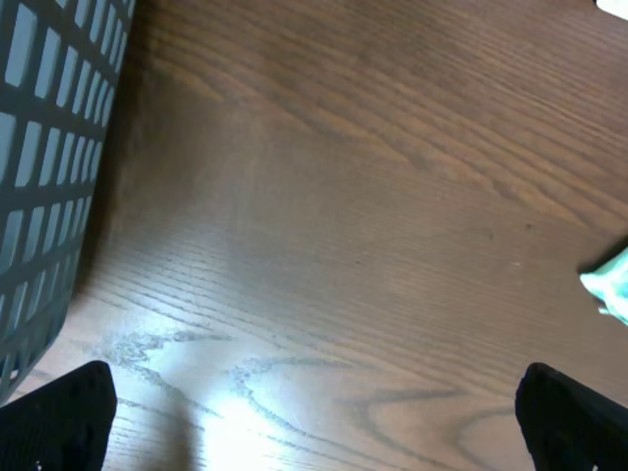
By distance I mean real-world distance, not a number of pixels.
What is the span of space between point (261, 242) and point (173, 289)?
3.13 inches

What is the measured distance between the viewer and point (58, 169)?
0.685 feet

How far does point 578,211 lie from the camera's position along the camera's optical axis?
1.314ft

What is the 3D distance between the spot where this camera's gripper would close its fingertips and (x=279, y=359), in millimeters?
279

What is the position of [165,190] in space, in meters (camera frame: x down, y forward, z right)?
(-0.035, 0.331, -0.116)

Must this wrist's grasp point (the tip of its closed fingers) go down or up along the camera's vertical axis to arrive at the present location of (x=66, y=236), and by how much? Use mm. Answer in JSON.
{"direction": "up", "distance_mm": 34}

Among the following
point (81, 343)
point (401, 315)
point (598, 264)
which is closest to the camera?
point (81, 343)

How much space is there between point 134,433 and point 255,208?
0.695ft

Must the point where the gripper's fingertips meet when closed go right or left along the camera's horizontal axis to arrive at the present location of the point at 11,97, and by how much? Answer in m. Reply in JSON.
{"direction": "left", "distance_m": 0.102}

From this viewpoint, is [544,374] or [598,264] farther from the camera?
[598,264]

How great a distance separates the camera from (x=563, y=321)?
410 mm

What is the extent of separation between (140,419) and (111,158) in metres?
0.212

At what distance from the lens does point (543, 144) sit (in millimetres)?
386

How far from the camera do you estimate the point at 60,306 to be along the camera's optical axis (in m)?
0.284

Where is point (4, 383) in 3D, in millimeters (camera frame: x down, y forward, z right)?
(72, 202, -150)

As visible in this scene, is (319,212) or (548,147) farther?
(548,147)

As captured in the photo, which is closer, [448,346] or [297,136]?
[297,136]

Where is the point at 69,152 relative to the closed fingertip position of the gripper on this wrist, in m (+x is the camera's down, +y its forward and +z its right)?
(-0.077, 0.123, -0.125)

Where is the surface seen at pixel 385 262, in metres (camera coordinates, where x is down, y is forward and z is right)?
(0.023, 0.370, 0.062)

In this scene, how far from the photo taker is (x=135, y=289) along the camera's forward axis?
0.335 meters

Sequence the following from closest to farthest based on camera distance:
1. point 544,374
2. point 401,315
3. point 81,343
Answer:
point 544,374, point 81,343, point 401,315

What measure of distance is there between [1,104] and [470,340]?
384mm

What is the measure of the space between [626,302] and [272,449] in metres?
0.355

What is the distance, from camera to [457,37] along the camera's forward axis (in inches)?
14.15

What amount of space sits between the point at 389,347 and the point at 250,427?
13.9 cm

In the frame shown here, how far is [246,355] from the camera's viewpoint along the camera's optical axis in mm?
358

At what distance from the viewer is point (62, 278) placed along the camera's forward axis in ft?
0.881
